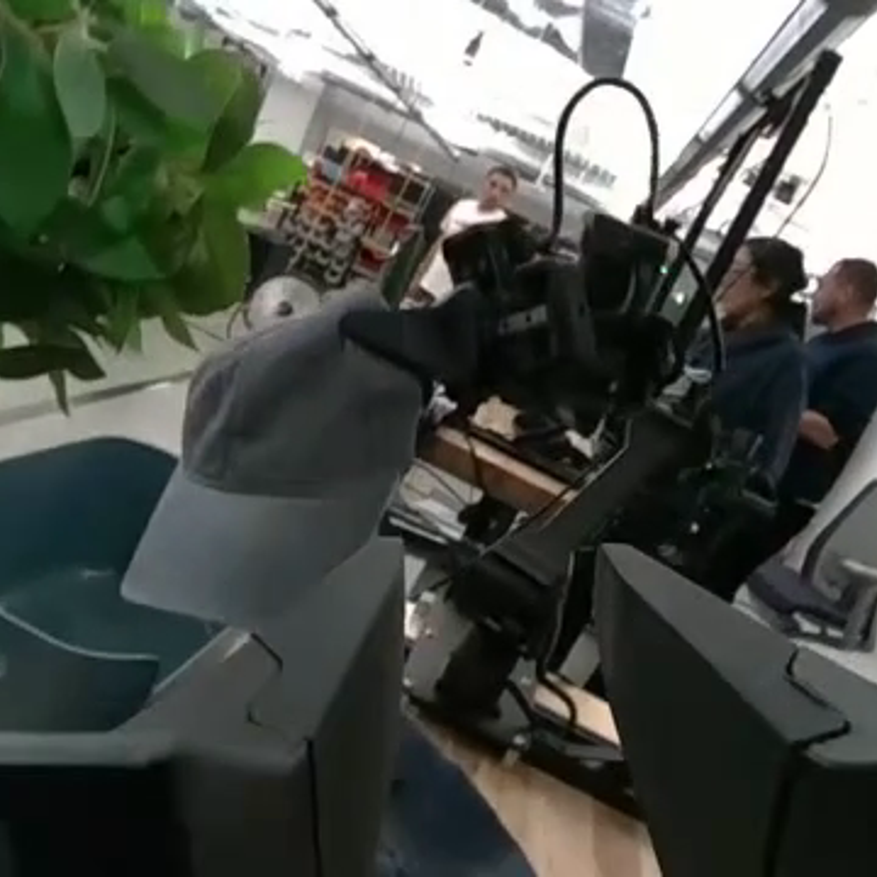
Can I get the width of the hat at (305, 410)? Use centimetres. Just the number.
12.2
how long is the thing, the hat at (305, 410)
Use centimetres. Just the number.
19.6
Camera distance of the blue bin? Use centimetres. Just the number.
39.5
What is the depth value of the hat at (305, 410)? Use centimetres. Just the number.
42.5
